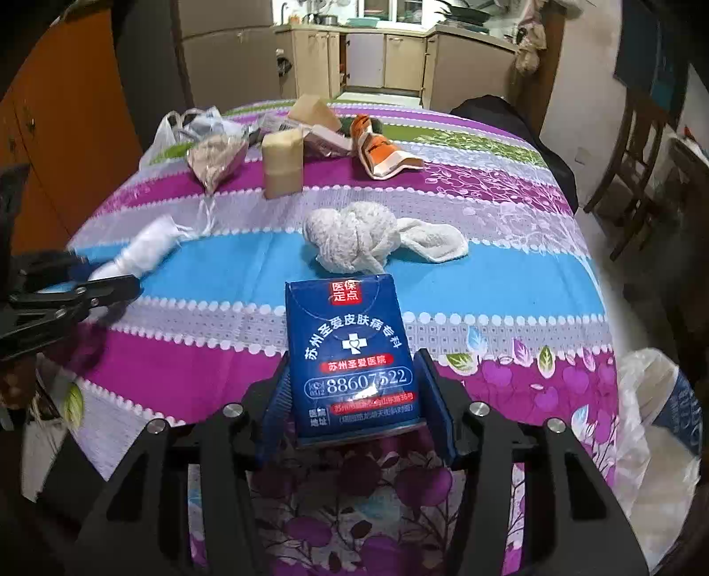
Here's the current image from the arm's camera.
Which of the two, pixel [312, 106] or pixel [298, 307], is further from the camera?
pixel [312, 106]
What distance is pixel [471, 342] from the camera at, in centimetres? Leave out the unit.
13.4
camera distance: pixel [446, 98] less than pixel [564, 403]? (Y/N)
N.
